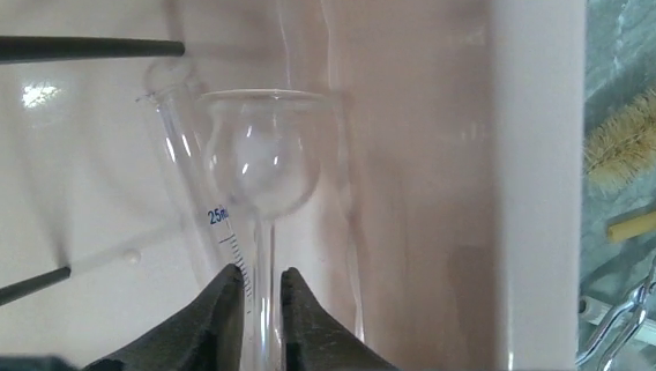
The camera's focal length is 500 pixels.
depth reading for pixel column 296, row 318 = 98 millimeters
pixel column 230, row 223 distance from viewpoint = 204 millimeters
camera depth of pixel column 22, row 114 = 191 millimeters
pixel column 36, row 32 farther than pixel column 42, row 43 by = 72 millimeters
